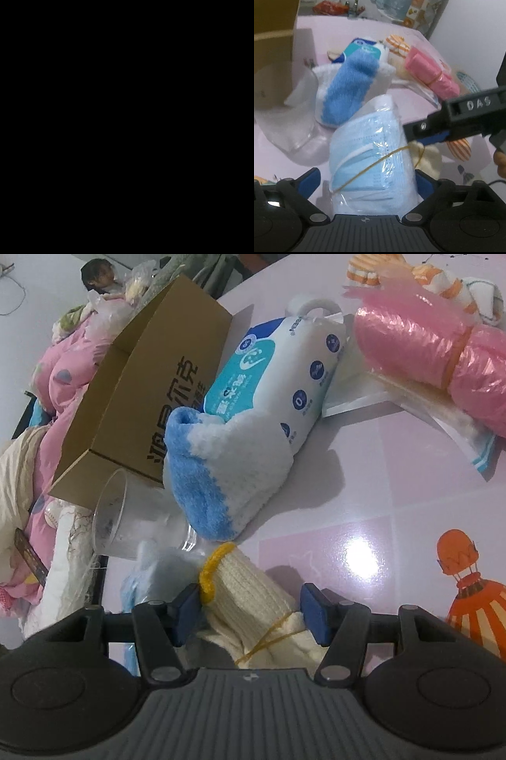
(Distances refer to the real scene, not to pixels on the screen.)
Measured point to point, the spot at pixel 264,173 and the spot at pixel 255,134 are 6cm apart.
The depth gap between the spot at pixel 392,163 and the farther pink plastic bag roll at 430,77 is 17cm.
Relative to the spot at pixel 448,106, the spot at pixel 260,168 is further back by 3cm.
